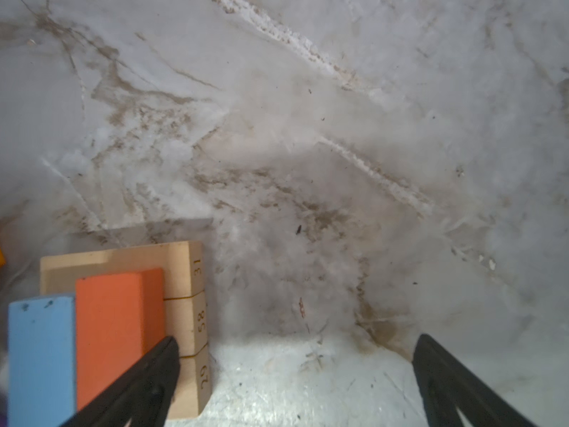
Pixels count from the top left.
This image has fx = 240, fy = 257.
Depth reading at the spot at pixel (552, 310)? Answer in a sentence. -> From the viewpoint of this photo, the spot at pixel (552, 310) is 113 millimeters away.
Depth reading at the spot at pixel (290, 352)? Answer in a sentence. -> From the viewpoint of this photo, the spot at pixel (290, 352) is 123 millimeters away.
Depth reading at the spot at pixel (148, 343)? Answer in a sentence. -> From the viewpoint of this photo, the spot at pixel (148, 343) is 103 millimeters away.
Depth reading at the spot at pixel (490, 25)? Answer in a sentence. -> From the viewpoint of this photo, the spot at pixel (490, 25) is 126 millimeters away.
